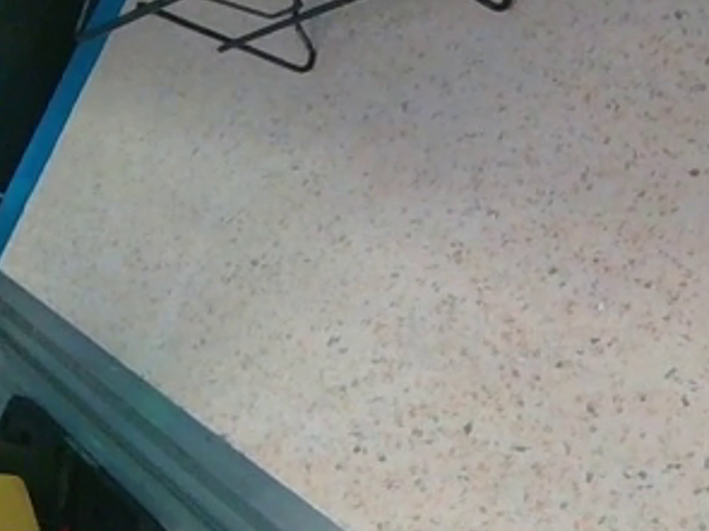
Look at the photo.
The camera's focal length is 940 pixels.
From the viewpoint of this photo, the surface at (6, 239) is 83.6 centimetres away.
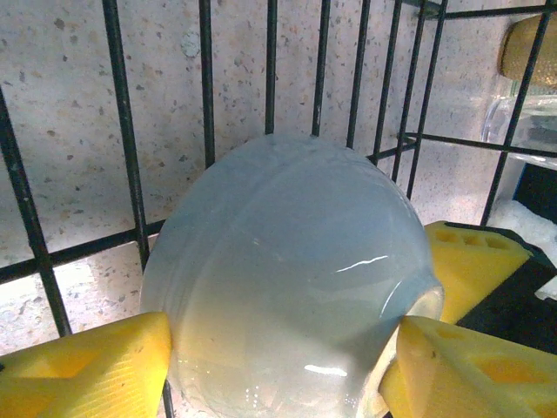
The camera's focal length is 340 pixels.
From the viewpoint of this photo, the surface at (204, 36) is 11.8 centimetres away.
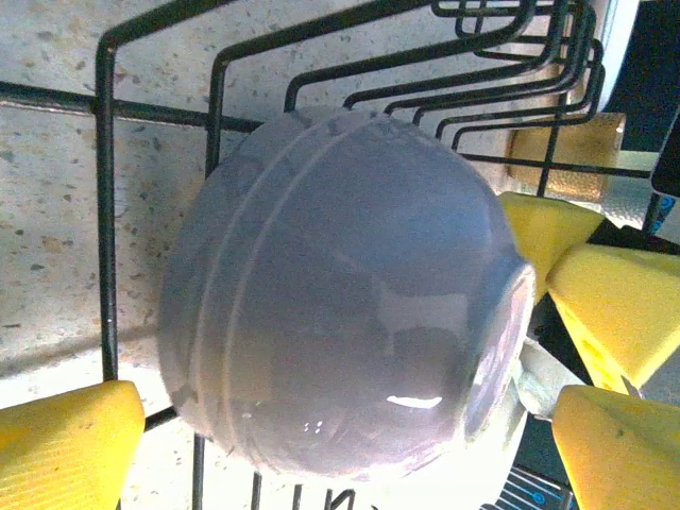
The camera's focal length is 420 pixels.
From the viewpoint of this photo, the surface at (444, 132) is 25.8 centimetres away.
